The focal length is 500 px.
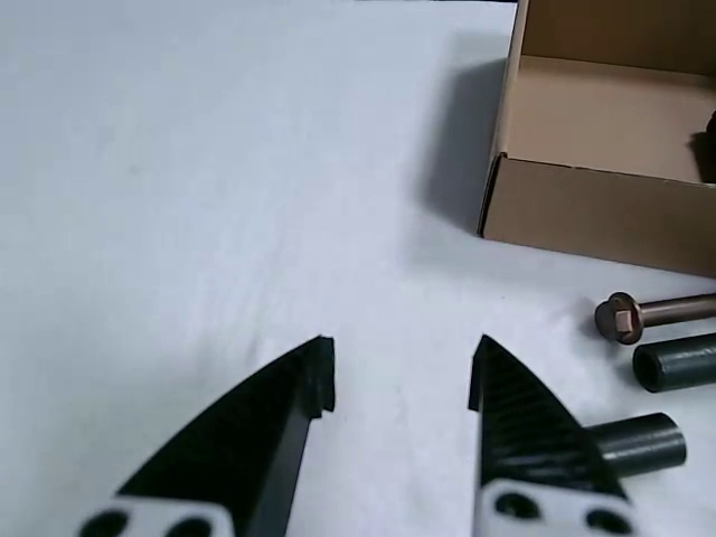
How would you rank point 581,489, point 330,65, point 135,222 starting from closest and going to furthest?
point 581,489
point 135,222
point 330,65

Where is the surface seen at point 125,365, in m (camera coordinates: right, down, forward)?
(-0.095, 0.040, 0.208)

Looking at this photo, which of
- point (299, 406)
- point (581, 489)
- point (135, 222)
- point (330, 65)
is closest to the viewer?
point (581, 489)

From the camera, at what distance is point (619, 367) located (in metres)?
0.200

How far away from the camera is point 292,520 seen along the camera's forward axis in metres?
0.171

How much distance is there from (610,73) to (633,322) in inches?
7.59

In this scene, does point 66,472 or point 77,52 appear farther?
point 77,52

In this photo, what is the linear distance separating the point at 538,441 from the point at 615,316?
0.427 ft

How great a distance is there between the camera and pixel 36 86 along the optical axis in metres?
0.328

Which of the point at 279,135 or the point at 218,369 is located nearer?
the point at 218,369

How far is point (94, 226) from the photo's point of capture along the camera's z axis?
0.830 ft

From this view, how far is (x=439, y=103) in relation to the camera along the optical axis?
0.301m

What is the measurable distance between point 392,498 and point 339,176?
0.160m

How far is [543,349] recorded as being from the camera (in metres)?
0.204

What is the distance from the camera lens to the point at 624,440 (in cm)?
17.1

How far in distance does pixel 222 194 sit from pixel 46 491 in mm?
150

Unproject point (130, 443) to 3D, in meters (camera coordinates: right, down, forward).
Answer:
(-0.085, 0.066, 0.189)

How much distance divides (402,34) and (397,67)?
0.128 ft

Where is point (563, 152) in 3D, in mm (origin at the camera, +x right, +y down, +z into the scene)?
(113, -63, 279)

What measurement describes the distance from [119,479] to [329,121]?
0.209 m

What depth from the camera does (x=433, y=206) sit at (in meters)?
0.252

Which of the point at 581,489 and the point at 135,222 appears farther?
the point at 135,222

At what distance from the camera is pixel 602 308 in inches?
8.17
